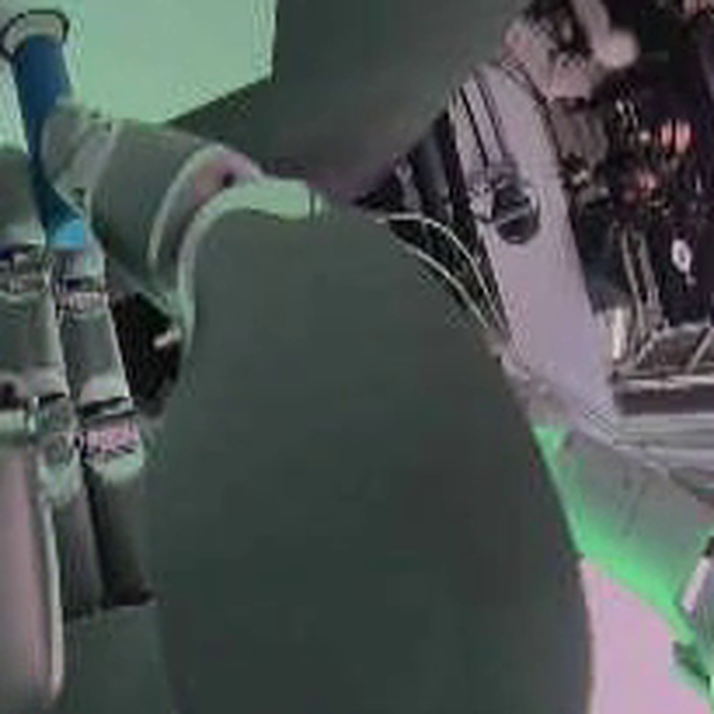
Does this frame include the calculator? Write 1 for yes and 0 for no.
0
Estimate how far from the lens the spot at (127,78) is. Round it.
About 16 centimetres
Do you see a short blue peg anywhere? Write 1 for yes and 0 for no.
1
